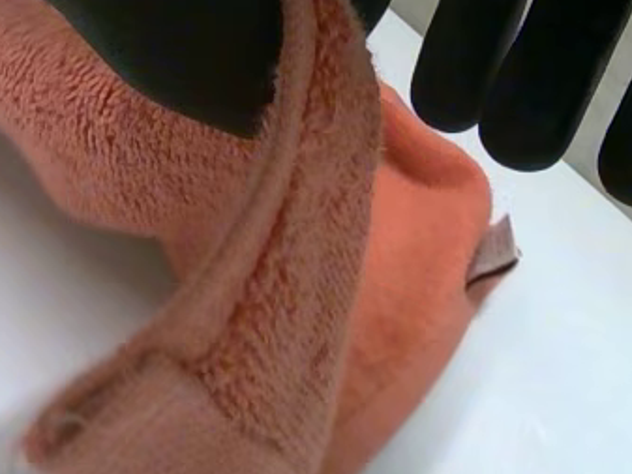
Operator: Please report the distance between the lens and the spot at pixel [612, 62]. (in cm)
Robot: 58.5 cm
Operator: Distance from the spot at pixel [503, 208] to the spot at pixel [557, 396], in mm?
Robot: 159 mm
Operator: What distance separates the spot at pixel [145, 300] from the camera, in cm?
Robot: 25.4 cm
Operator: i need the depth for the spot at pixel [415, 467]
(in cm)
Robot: 26.4 cm
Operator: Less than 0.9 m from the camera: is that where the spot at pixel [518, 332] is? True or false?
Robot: true
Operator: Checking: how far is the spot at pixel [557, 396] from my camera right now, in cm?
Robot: 34.0 cm
